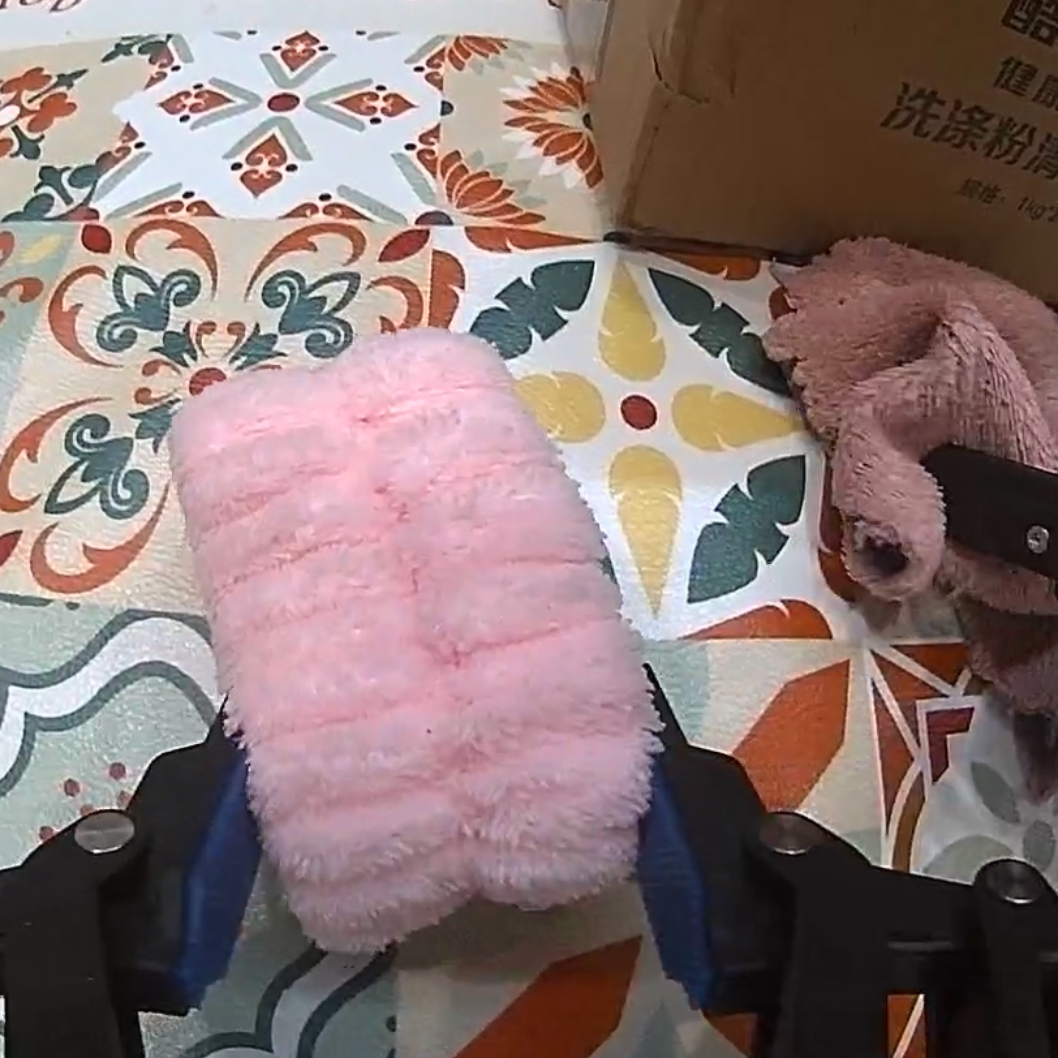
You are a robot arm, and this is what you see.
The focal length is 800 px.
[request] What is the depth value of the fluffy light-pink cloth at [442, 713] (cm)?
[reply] 9.1 cm
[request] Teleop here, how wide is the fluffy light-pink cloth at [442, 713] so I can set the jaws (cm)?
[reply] 5.1 cm
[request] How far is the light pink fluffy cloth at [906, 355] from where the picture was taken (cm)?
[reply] 14.7 cm
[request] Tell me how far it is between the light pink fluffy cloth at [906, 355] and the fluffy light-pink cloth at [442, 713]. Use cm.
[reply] 12.5 cm
